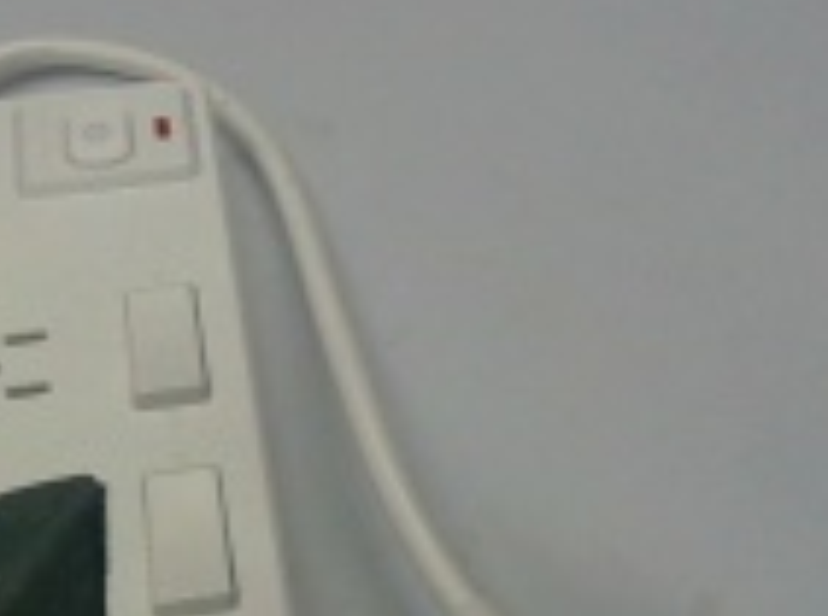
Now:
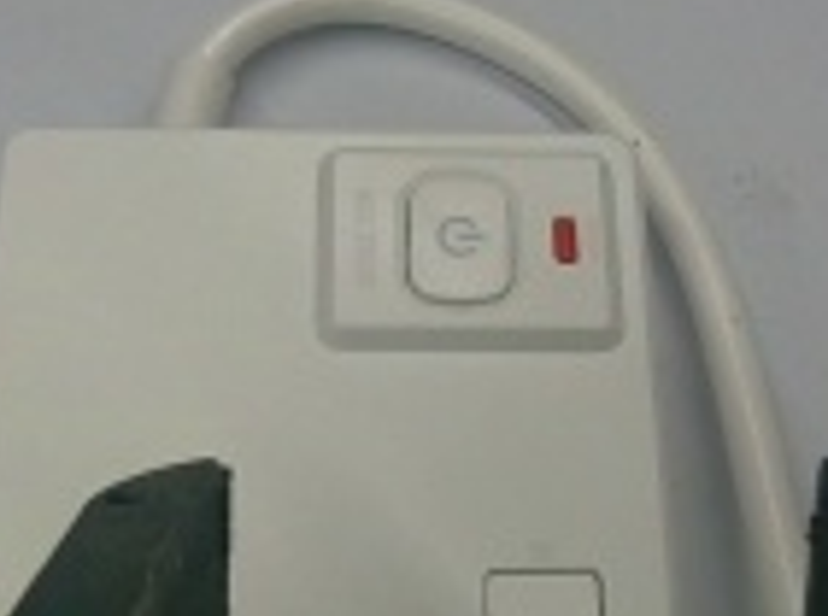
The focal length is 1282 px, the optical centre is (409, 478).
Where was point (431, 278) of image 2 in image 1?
[82, 155]
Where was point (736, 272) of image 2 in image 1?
[299, 169]
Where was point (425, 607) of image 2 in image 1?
[90, 313]
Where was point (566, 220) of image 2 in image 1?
[162, 118]
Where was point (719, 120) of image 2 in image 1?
[282, 93]
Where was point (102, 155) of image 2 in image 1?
out of view
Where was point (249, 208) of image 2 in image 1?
out of view
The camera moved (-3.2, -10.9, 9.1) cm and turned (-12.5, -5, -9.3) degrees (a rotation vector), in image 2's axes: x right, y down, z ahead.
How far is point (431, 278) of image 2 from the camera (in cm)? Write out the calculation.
Match in image 1: (82, 155)
Lens distortion: small
With the camera's turn undone = (82, 155) rotated by (12.5, 5, 9.3) degrees = (259, -200)
Shift in y = -200 - 278 = -478 px
Pixels from centre = -200 - 478 = -678 px
Depth = (focal length * move down - pixels from centre * move ahead) / shift = (1282 * (-10.9) - (-678) * 9.1) / (-478) = (-13973.8 - (-6169.8)) / (-478) = -7804 / (-478) = 16.3 cm
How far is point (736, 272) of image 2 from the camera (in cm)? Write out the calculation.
Match in image 1: (299, 169)
Lens distortion: small
With the camera's turn undone = (299, 169) rotated by (12.5, 5, 9.3) degrees = (486, -153)
Shift in y = -153 - 272 = -425 px
Pixels from centre = -153 - 478 = -631 px
Depth = (focal length * move down - pixels from centre * move ahead) / shift = (1282 * (-10.9) - (-631) * 9.1) / (-425) = (-13973.8 - (-5742.1)) / (-425) = -8231.7 / (-425) = 19.4 cm
